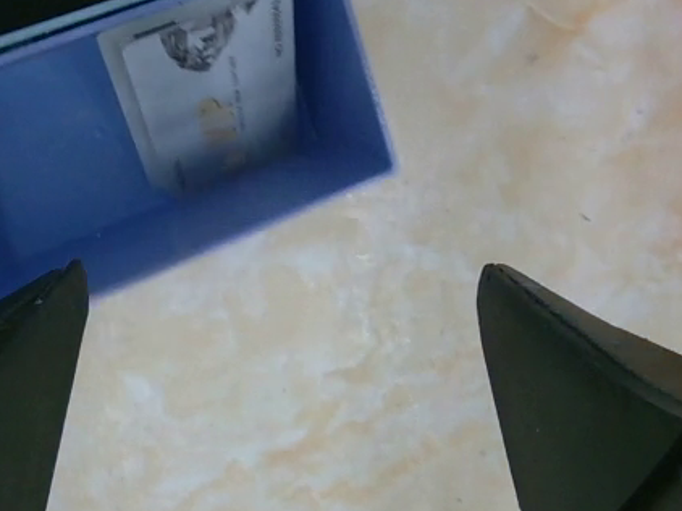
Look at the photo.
(1) To protect a centred gripper from the silvery card at (206,80), on which side should a bumper pad go, left or right?
Solution: Left
(2) Looking at this photo's reflection in a mirror, which side of the picture is the silvery card at (206,80) on, right or left?
Solution: Right
(3) Would the blue three-compartment plastic tray at (70,209) sit on the right once the photo is rotated through 180 degrees?
Solution: Yes
